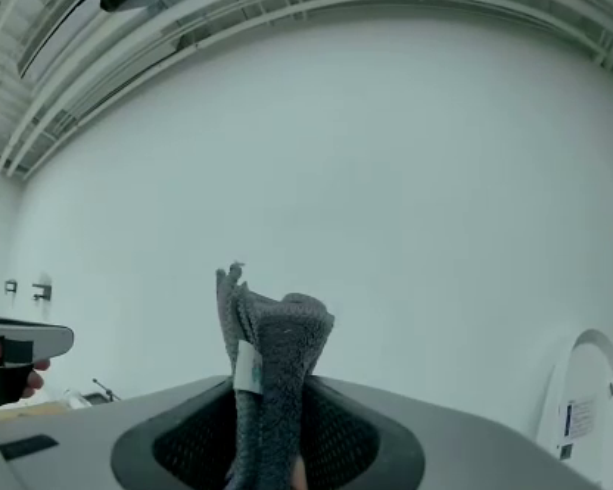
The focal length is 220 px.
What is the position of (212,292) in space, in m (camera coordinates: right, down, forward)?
(-0.279, 0.139, 0.614)

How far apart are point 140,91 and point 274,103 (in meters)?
1.200

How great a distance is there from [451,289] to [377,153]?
433mm

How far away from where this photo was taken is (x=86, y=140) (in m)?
1.183

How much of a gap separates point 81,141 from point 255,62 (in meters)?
1.586

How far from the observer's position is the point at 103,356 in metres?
0.613

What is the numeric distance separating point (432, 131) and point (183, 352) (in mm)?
1053

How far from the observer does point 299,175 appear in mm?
679

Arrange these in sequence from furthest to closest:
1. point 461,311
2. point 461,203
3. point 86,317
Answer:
point 86,317 → point 461,203 → point 461,311

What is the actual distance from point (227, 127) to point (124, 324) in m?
0.883

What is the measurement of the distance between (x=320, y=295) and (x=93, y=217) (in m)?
1.226

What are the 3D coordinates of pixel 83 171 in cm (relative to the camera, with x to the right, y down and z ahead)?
(-148.6, -55.9, 104.5)

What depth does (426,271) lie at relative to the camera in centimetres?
53.6

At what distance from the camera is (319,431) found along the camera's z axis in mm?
78

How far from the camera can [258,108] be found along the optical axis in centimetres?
81.3

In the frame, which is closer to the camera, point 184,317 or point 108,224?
point 184,317

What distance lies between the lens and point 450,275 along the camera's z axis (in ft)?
1.714

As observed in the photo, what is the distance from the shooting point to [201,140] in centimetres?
82.4

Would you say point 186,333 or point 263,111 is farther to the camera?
point 263,111

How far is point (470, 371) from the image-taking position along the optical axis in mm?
443

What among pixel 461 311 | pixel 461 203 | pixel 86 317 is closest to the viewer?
pixel 461 311

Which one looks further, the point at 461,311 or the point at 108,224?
the point at 108,224

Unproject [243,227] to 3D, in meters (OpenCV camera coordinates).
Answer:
(-0.190, -0.056, 0.660)
